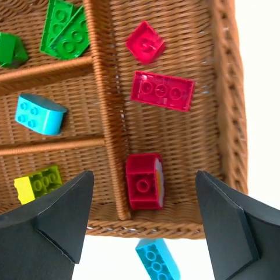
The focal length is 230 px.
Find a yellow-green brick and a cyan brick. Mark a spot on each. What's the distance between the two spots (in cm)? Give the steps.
Yellow-green brick: pixel (40, 182), depth: about 28.2 cm
Cyan brick: pixel (41, 114), depth: about 27.1 cm
Gap in the image plane: about 8.4 cm
Depth gap = 28.2 - 27.1 = 1.1 cm
Straight-line distance = sqrt(gap in the image plane^2 + depth gap^2) = sqrt(8.4^2 + 1.1^2) = 8.5 cm
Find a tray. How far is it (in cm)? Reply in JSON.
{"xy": [227, 87], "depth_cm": 19.4}
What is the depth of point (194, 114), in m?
0.255
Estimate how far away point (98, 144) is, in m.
0.241
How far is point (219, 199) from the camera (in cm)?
10.4
